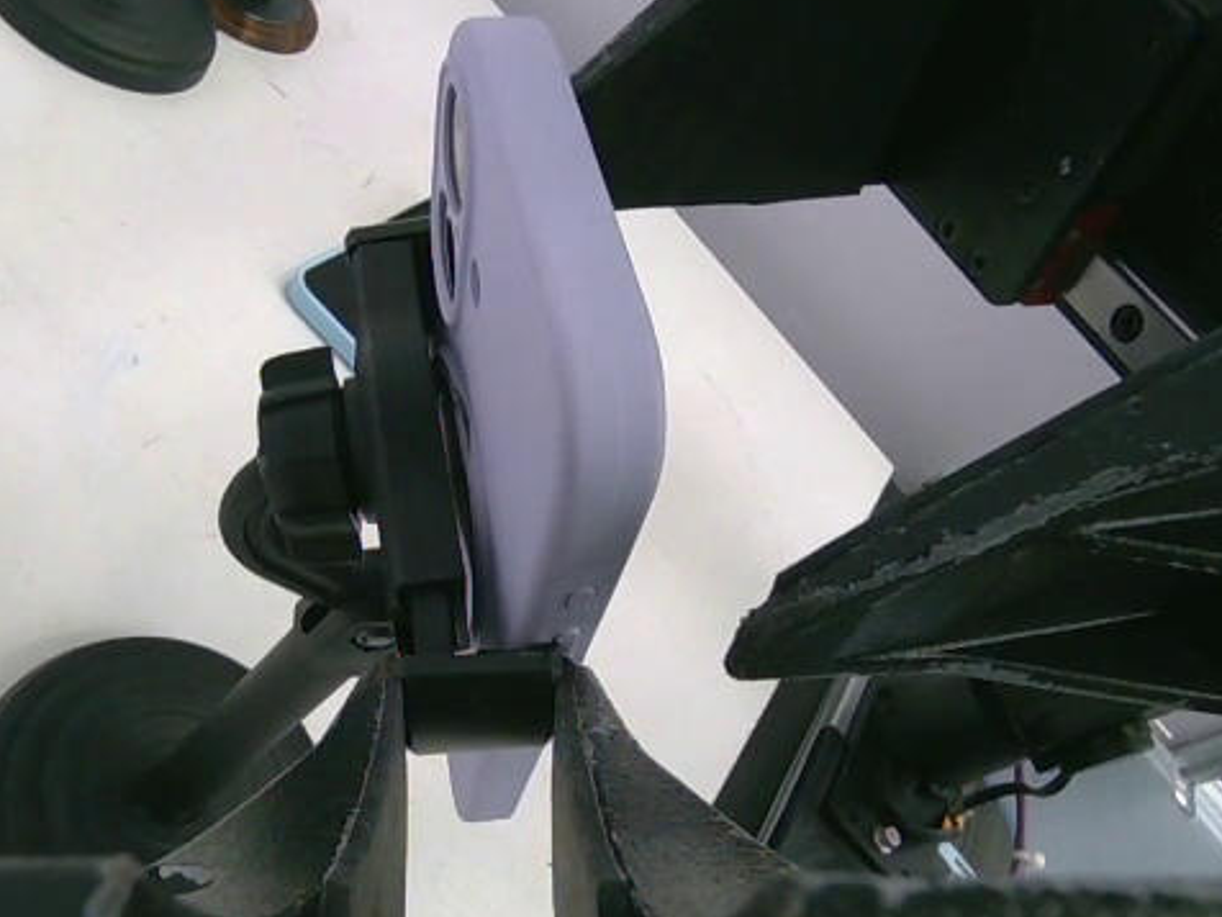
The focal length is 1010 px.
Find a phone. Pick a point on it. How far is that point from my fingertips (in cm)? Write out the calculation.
Where the fingertips would meet: pixel (484, 687), depth ≈ 14.9 cm
Phone: pixel (550, 355), depth ≈ 10.8 cm
Forward = object depth − fingertip depth = 10.8 − 14.9 = -4.1 cm
Right of the fingertips ≈ 0.8 cm
Down from the fingertips ≈ -4.0 cm
Total distance = √(forward² + right² + down²) = √((-4.1)² + 0.8² + (-4.0)²) = 5.8 cm
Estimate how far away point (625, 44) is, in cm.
15.4
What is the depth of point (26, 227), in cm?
38.5
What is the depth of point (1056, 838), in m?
0.626
